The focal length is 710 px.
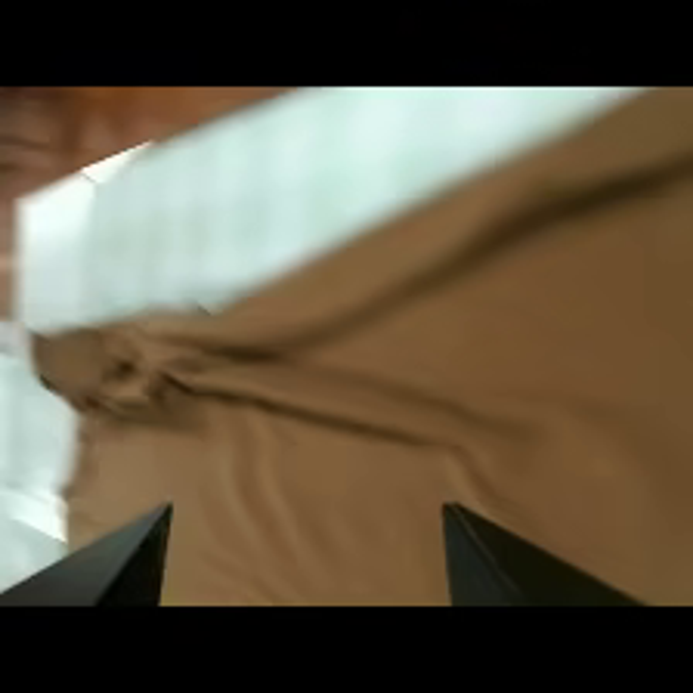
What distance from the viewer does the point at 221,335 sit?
0.48m

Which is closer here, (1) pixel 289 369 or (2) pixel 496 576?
(2) pixel 496 576

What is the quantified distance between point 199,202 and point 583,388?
0.34m

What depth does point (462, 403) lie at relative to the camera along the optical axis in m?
0.35

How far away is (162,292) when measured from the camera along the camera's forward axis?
58.7cm

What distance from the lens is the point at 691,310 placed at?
261mm

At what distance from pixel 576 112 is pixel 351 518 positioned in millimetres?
238

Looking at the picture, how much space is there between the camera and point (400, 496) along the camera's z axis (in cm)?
37.7

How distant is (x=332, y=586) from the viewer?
41.9cm

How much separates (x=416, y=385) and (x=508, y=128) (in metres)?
0.13

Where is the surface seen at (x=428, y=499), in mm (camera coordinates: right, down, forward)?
(65, 58, 361)

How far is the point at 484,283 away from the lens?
33.6 cm

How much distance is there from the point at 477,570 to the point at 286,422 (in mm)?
296

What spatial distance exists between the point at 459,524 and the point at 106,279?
56.1 centimetres

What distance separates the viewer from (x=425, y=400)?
36.3cm

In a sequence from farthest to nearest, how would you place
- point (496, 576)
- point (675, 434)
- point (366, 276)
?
point (366, 276)
point (675, 434)
point (496, 576)

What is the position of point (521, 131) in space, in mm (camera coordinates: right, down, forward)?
(97, -111, 312)

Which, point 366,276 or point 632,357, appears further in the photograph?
point 366,276

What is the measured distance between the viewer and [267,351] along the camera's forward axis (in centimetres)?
45.5

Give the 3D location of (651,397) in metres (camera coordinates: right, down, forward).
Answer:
(0.135, 0.005, 0.274)

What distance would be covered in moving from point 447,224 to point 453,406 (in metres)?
0.09

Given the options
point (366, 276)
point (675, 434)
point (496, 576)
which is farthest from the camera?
point (366, 276)

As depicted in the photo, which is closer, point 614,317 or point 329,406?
point 614,317
